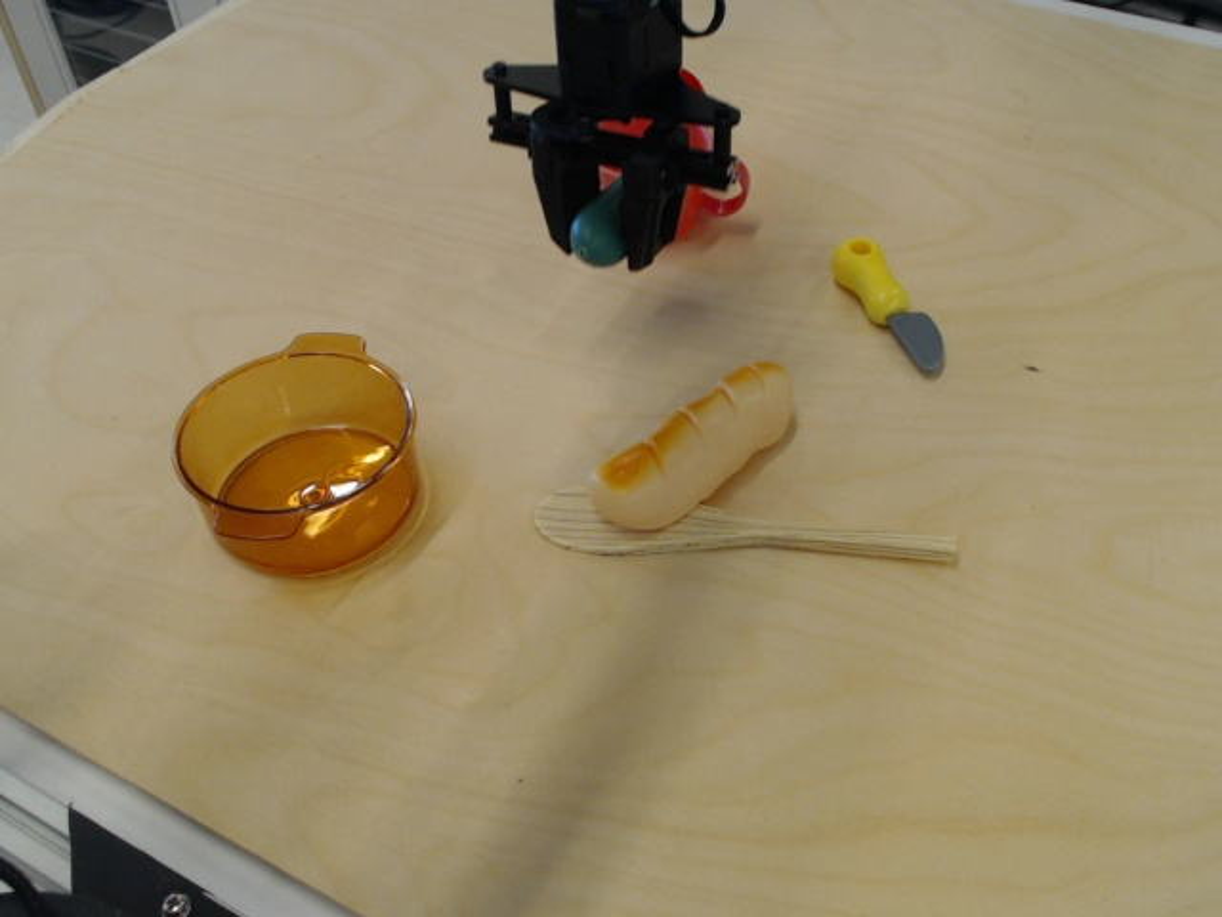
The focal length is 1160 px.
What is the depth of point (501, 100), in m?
0.445
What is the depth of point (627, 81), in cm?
40.4
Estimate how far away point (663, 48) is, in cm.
42.2
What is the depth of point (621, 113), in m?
0.412
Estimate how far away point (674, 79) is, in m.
0.425
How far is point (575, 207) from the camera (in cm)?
45.9
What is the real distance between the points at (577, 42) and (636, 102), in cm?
2.9
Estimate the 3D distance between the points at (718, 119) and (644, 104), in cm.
2.9
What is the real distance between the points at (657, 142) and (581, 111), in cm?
2.9
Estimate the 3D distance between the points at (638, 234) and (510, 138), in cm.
6.4
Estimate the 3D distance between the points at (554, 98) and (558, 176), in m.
0.030
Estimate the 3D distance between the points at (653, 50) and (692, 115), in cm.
3.2
